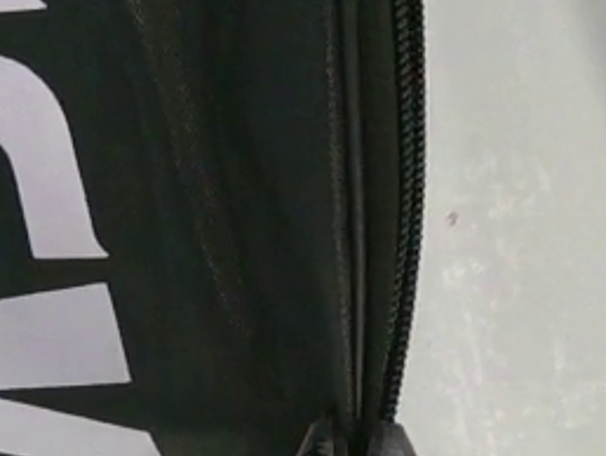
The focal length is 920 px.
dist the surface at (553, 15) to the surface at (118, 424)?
It's about 14.1 centimetres.
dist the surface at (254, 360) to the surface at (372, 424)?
It's about 6.4 centimetres.
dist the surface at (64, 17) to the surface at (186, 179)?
It's about 4.0 centimetres.
